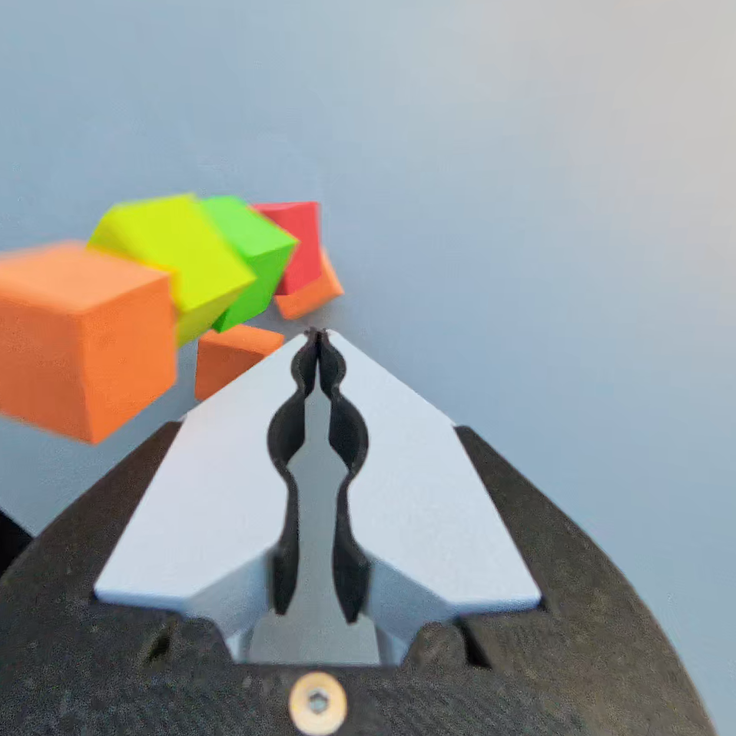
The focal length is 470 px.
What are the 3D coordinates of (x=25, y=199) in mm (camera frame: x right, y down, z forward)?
(-148, -73, 191)

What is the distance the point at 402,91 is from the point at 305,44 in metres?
0.06

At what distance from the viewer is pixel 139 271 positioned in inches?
3.13

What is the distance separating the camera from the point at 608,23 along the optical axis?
332 millimetres

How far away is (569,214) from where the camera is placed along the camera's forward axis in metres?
0.28

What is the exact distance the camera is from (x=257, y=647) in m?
0.18

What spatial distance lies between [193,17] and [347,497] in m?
0.27

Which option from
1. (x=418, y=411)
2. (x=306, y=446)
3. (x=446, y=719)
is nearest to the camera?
(x=446, y=719)

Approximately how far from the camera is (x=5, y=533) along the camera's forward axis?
6.53 inches

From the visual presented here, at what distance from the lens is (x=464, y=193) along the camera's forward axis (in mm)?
265

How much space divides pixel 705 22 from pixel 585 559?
1.457ft

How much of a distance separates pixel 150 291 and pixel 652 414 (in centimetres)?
26.9

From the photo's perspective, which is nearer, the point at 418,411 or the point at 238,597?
the point at 238,597

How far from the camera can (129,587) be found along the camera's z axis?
61 mm

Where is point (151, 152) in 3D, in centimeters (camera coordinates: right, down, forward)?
(-10.2, -10.1, 21.4)

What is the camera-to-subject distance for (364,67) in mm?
264

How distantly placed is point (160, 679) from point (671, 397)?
11.46 inches

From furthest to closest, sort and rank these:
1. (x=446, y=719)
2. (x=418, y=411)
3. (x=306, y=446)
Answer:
(x=306, y=446) → (x=418, y=411) → (x=446, y=719)

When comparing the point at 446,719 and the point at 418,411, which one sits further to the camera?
the point at 418,411

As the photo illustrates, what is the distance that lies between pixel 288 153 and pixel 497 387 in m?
0.16

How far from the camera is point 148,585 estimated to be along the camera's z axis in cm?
6.2

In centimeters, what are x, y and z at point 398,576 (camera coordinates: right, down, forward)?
(0.4, 3.0, 6.7)
